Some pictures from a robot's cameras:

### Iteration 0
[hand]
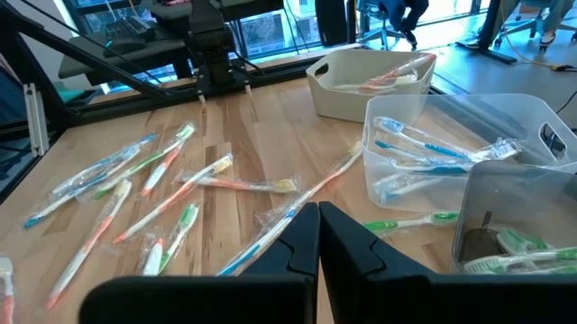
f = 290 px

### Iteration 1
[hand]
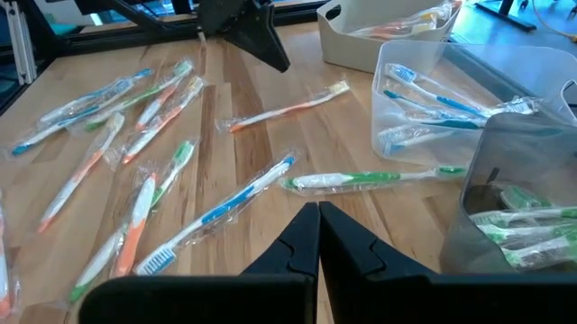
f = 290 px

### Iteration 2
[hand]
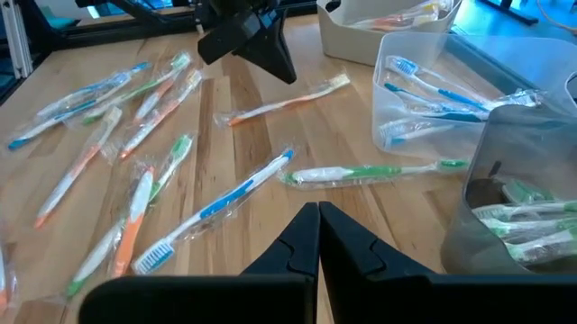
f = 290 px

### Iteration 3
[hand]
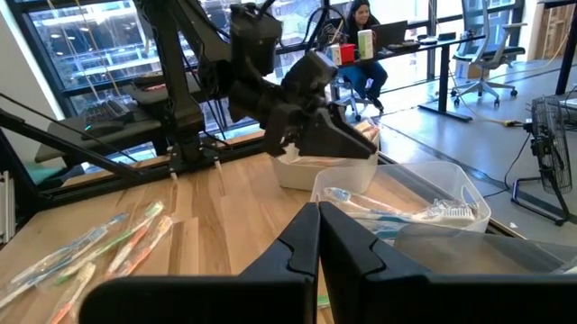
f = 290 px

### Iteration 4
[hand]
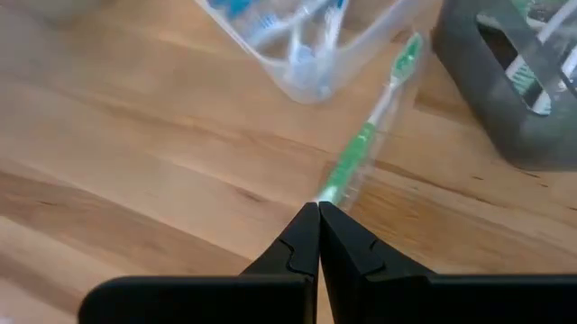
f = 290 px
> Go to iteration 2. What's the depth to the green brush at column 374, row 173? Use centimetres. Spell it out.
Thirty centimetres

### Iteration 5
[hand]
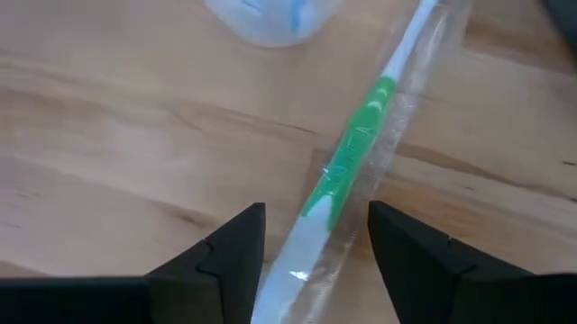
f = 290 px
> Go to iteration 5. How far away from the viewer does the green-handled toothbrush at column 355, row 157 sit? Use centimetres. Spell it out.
Eleven centimetres
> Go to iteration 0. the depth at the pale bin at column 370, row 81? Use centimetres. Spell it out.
Fifty centimetres
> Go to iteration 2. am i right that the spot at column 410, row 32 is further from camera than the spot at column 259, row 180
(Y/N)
Y
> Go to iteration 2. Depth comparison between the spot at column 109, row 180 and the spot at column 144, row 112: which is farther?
The spot at column 144, row 112
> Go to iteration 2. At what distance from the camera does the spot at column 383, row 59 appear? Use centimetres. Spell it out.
Thirty-six centimetres
